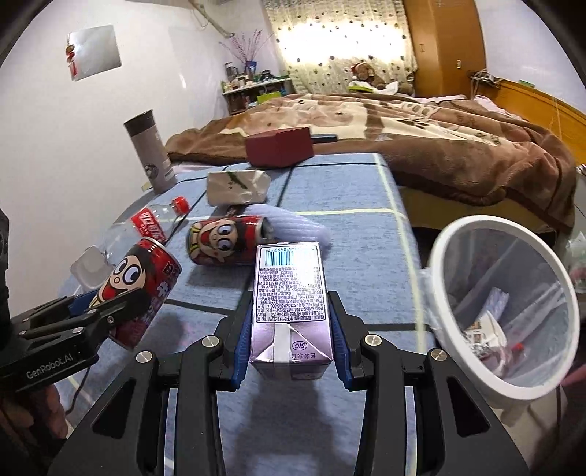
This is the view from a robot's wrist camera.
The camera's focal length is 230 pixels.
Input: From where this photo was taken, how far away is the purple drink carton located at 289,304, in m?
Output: 0.102 metres.
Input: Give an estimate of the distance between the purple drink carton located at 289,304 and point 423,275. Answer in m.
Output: Roughly 0.156 metres in a straight line.
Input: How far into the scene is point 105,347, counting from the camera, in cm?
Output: It's about 17.5 centimetres away.
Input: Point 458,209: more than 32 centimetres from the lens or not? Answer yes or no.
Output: yes
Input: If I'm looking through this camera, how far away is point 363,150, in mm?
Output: Estimated at 550 millimetres.
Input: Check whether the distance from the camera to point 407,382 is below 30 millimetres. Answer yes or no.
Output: no
